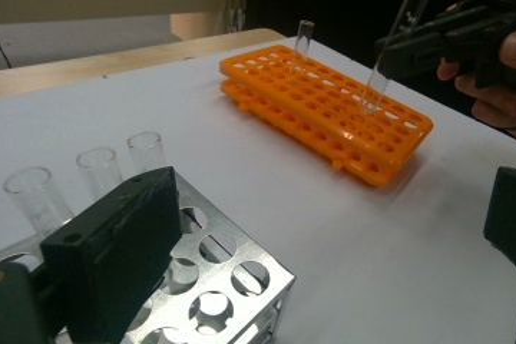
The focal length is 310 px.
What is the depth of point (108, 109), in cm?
34.1
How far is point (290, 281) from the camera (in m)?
0.15
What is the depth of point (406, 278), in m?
0.26
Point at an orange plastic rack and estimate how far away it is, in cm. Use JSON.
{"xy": [307, 102], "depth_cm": 33.9}
